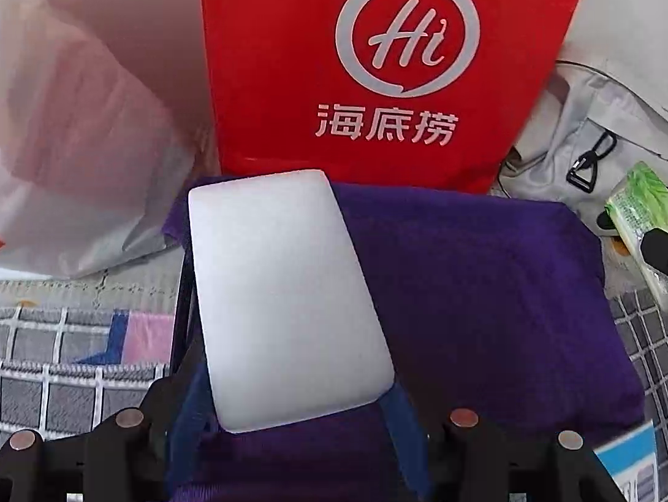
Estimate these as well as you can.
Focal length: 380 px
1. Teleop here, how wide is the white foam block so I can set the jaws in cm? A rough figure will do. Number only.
5
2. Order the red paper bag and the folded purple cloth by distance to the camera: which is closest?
red paper bag
